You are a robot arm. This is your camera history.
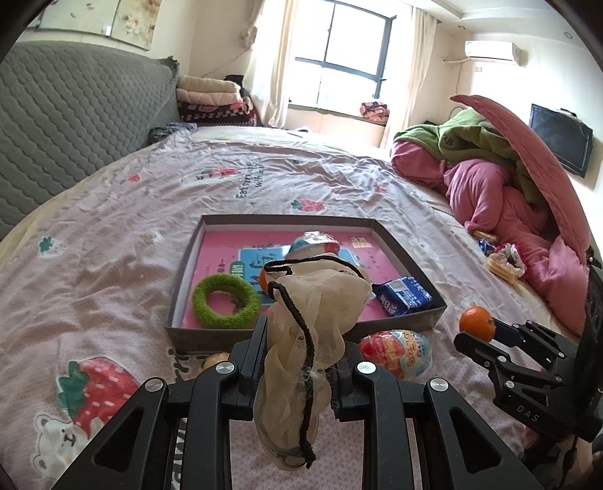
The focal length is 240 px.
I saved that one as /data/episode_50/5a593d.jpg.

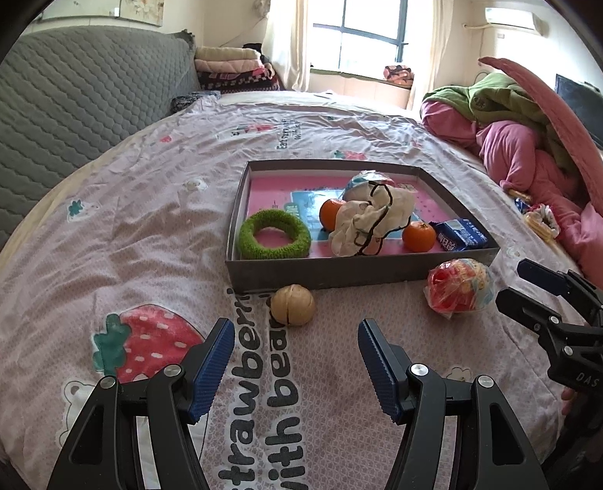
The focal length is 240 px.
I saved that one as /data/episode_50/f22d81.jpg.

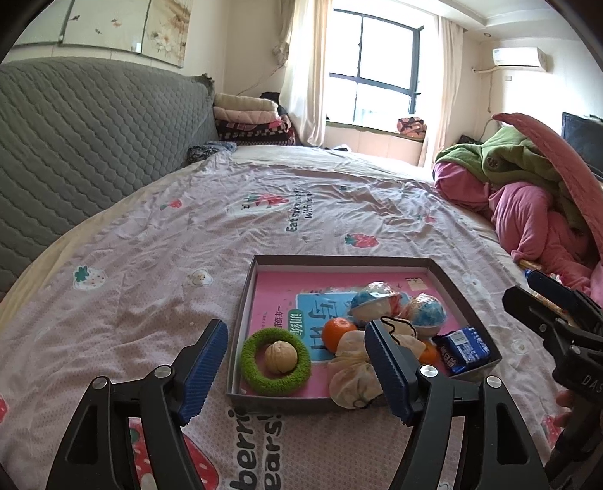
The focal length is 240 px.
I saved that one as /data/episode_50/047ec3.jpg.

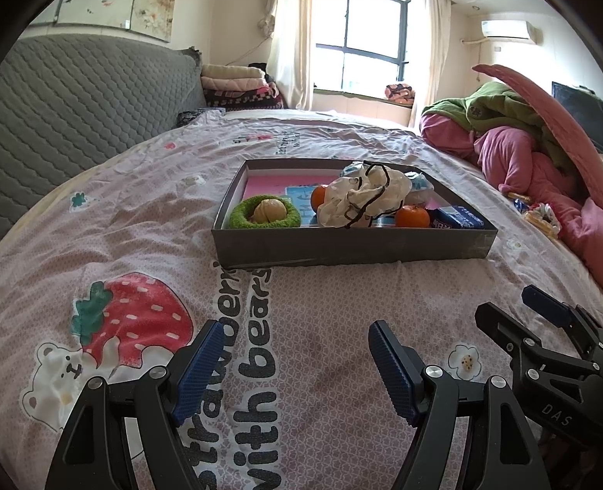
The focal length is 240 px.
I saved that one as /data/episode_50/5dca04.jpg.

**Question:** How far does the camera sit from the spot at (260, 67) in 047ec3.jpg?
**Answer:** 214.0 cm

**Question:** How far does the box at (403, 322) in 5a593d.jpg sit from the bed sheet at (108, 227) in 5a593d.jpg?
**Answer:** 47.2 cm

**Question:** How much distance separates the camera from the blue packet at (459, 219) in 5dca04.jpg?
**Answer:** 22.7 cm

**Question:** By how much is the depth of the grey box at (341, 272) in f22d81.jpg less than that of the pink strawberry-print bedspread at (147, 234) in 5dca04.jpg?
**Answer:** 3.2 cm

